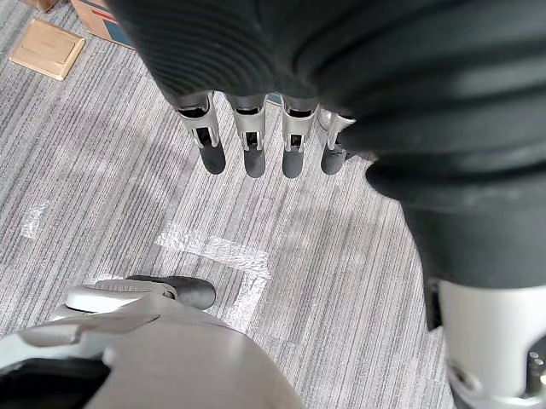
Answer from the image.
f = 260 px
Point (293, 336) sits 588 millimeters from the camera.
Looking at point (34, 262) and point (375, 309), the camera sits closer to point (34, 262).
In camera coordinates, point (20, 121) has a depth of 497 millimeters.
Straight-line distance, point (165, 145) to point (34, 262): 329 millimeters.
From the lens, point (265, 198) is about 598 millimeters away.
